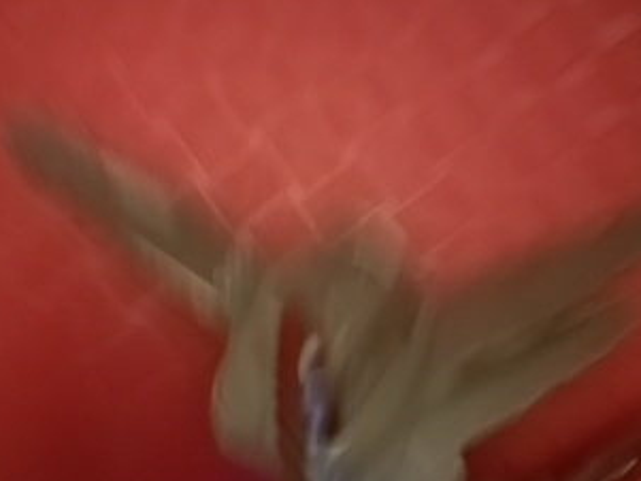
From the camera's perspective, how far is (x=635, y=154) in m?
0.09

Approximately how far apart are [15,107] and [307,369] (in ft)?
0.16

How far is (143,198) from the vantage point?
0.09 metres

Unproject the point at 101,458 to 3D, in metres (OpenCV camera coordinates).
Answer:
(-0.028, 0.027, 0.085)

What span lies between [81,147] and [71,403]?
31mm

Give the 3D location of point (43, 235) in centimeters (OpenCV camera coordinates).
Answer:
(-3.4, -0.1, 8.6)

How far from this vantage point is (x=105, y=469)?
0.09 m

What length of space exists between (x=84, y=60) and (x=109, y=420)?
4.4cm

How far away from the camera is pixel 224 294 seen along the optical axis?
0.285ft

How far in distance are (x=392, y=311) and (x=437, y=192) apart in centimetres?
1.6

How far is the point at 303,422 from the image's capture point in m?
0.09

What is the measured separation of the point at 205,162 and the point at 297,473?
40 millimetres

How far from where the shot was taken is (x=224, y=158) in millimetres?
88

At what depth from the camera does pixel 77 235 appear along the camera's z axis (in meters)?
0.09

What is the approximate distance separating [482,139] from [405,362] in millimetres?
30

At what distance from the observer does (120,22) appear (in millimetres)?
88

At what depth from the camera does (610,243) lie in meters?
0.09

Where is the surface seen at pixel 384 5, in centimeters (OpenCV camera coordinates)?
(0.8, -2.9, 9.1)
